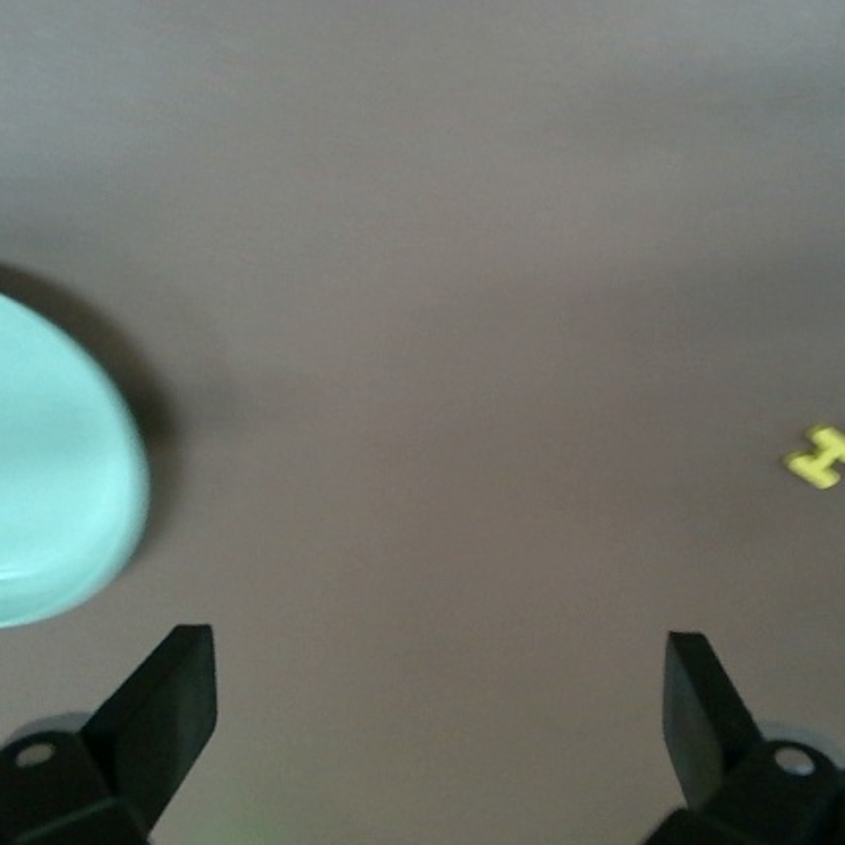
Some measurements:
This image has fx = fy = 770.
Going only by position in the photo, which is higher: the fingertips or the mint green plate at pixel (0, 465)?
the mint green plate at pixel (0, 465)

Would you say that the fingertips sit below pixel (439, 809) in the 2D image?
no

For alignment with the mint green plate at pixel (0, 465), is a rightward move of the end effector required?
no

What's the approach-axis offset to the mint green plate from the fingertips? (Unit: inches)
9.1 in

